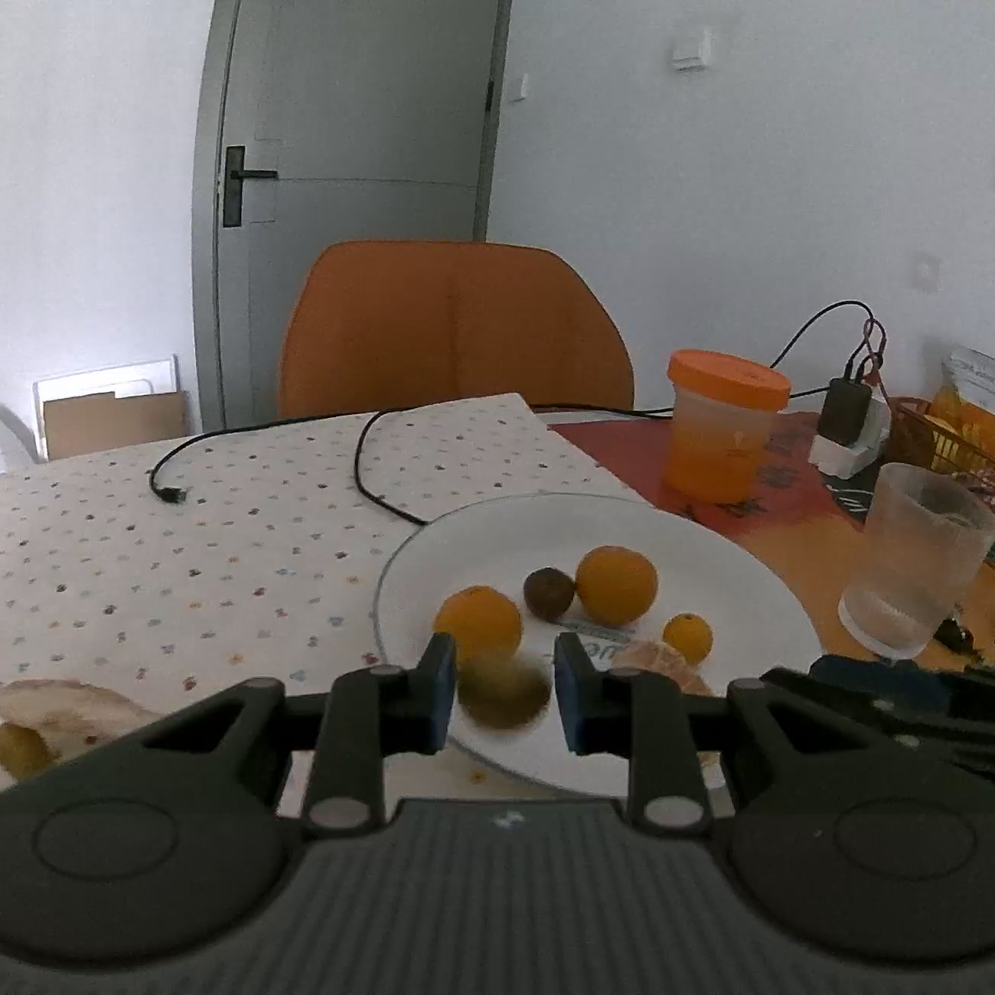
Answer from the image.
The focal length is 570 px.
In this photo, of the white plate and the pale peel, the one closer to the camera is the pale peel.
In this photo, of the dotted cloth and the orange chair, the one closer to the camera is the dotted cloth.
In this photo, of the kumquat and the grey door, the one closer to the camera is the kumquat.
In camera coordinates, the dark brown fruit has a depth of 28 centimetres.
